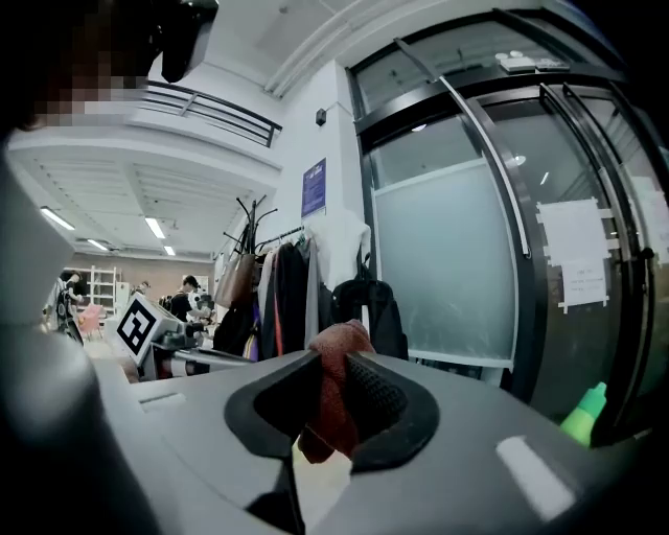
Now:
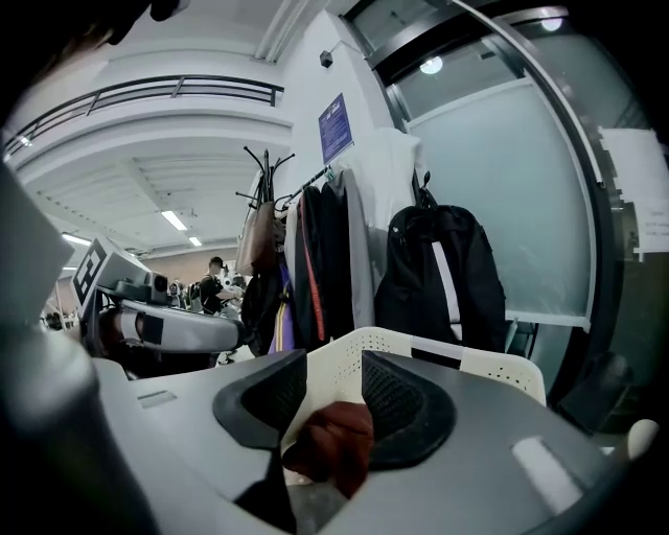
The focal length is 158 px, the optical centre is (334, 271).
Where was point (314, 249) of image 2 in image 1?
[281, 296]
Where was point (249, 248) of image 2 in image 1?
[230, 288]
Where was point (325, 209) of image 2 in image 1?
[293, 266]
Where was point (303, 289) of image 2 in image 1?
[269, 326]
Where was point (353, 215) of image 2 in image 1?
[311, 277]
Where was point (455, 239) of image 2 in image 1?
[373, 307]
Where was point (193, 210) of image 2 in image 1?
[176, 223]
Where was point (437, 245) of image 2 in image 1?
[365, 307]
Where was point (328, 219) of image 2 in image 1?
[294, 276]
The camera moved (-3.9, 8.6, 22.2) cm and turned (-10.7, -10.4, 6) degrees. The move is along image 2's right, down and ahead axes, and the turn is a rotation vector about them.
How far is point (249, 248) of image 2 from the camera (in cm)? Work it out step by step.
Match in image 1: (230, 288)
Lens distortion: too large to triangulate
Estimated depth ≈ 61.2 cm
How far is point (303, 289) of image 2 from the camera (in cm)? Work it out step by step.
Match in image 1: (269, 326)
Lens distortion: small
Without the rotation = (269, 326) rotated by (10.7, 10.4, -6) degrees = (307, 297)
Disparity in y = 297 - 289 = 8 px, too small to triangulate
Estimated depth ≈ 62.1 cm
